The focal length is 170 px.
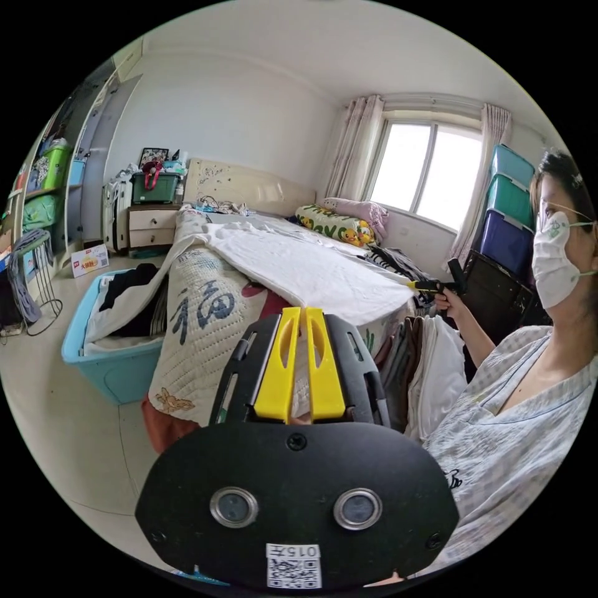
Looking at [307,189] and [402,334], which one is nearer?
[402,334]

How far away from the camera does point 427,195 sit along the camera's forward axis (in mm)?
2124

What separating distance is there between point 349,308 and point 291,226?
2.180 meters

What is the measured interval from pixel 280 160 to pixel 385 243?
104.51 inches

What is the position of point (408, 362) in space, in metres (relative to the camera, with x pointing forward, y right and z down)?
(0.631, 0.455, 0.240)

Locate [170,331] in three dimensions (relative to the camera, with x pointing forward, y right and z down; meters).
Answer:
(0.273, -0.245, 0.049)

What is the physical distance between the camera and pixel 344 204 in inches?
98.29

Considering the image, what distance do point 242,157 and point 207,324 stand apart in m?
3.619

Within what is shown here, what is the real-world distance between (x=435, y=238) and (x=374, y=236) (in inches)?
39.02

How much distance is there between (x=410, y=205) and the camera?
7.886 ft

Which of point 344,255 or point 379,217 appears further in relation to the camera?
point 379,217

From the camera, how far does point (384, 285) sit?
65.9 centimetres

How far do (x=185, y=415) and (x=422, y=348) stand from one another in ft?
2.593

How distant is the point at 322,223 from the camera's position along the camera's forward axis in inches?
98.66

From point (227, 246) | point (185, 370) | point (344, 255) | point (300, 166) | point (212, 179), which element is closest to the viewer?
point (185, 370)

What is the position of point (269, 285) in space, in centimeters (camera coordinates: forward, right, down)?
(36.9, -6.7, -4.2)

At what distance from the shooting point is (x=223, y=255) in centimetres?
50.3

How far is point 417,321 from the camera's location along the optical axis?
2.017 ft

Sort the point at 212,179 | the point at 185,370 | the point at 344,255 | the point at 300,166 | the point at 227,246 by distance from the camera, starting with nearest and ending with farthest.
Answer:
the point at 185,370, the point at 227,246, the point at 344,255, the point at 212,179, the point at 300,166

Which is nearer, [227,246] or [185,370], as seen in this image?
[185,370]

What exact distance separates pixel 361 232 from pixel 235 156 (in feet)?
8.705

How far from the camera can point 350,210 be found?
95.37 inches

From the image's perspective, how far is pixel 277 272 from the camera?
1.520ft
